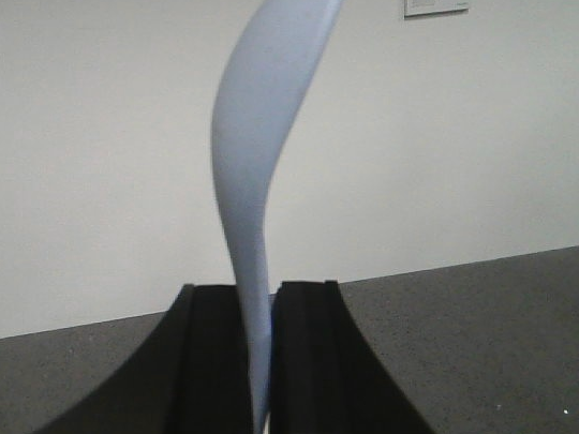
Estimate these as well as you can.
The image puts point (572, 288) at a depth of 0.728 m.
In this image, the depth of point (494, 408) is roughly 0.538 m.
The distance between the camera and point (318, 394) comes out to 0.086 m.
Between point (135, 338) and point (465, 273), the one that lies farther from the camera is point (465, 273).
